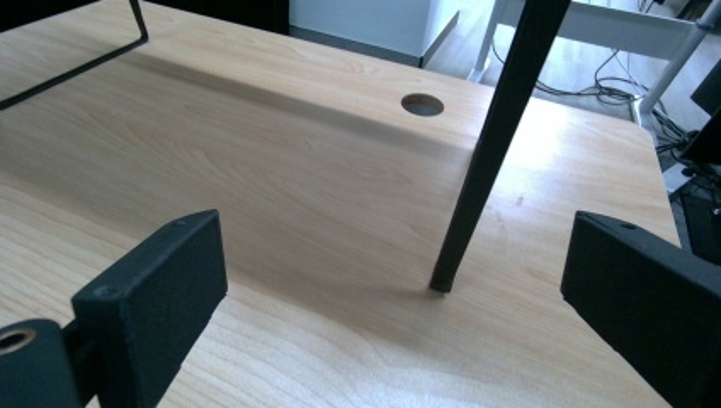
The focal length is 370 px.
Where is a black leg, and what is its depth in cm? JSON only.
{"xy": [534, 19], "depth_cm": 13.2}
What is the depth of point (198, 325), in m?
0.081
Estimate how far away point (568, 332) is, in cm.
24.2
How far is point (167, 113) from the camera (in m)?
0.384
